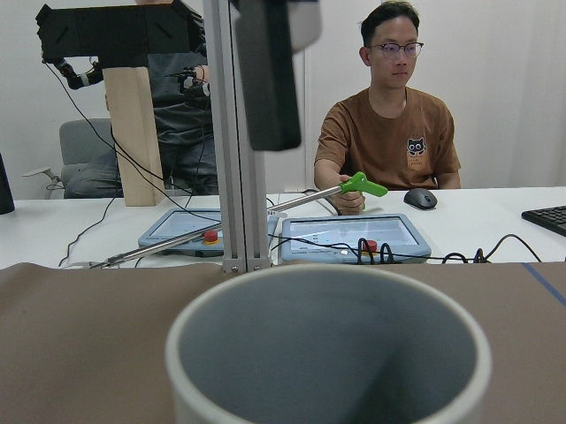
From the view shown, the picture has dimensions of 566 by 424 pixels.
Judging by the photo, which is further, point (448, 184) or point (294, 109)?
point (448, 184)

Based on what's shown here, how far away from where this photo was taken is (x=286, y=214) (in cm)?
105.7

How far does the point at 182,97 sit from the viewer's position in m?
1.543

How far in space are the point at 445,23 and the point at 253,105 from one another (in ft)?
7.737

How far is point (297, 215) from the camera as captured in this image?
1.073 metres

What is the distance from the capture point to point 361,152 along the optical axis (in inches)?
57.45

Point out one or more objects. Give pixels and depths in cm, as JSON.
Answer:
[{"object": "person", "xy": [389, 123], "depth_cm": 144.3}]

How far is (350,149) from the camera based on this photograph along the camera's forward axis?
4.760ft

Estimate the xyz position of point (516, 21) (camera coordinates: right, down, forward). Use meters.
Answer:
(1.273, -1.035, 2.225)

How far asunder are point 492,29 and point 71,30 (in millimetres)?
2137

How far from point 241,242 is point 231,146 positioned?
0.137 m

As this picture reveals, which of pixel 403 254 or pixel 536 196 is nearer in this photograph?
pixel 403 254

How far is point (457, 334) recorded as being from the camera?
0.121 m

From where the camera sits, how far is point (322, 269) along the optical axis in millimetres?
146

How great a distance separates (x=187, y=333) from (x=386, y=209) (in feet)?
3.438

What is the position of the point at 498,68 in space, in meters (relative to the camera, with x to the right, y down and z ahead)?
(1.219, -0.811, 2.322)

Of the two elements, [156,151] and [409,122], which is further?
[409,122]

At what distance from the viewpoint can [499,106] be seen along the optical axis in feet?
7.873
